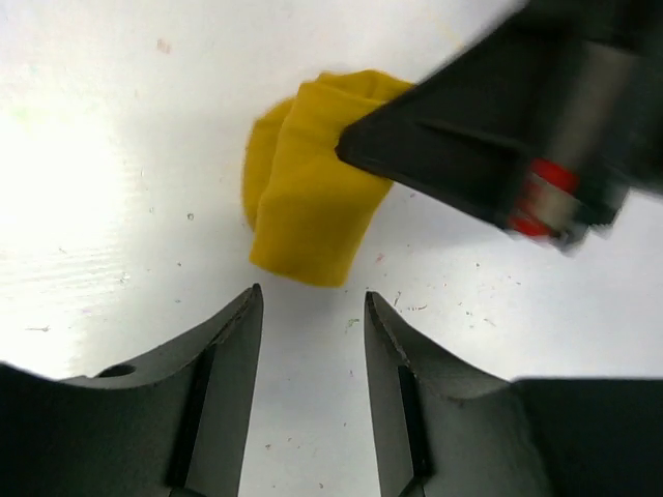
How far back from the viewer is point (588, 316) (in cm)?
31.8

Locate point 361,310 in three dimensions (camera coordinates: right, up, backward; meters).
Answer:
(0.018, -0.033, -0.230)

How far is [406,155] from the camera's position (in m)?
0.153

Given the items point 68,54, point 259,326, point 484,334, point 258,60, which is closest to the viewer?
point 259,326

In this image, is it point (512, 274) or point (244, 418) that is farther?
point (512, 274)

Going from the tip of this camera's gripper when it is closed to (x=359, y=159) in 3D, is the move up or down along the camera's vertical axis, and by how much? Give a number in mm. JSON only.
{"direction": "up", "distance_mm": 55}

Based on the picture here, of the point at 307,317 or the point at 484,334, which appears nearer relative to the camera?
the point at 307,317

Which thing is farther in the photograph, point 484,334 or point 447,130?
point 484,334

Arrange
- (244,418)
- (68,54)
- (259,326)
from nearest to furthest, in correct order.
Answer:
(244,418) < (259,326) < (68,54)

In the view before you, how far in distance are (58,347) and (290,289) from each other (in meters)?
0.105

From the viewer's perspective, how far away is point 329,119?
0.551ft

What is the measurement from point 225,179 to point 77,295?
81 mm

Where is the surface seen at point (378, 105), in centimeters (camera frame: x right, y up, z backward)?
(2.0, 6.0, -16.5)

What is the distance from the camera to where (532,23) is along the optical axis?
12.0 centimetres

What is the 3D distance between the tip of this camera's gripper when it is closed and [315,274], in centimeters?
3.2

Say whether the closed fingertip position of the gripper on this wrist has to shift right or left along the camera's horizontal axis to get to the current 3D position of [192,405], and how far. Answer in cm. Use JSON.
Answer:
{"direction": "left", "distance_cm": 1.9}

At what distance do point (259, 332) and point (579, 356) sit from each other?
290 mm

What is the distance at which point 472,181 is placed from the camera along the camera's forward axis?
0.139 meters

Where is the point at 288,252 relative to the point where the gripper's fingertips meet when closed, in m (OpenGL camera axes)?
(-0.012, 0.017, -0.027)

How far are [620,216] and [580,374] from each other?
5.15 inches

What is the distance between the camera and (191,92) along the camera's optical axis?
0.600 feet

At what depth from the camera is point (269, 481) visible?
0.709ft

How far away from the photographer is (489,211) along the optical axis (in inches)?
5.30

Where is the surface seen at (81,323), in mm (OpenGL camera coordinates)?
(-107, -31, -173)

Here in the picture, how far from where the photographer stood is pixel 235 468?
0.108 m

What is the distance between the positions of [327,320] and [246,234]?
6.5cm

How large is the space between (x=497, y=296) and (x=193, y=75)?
0.227m
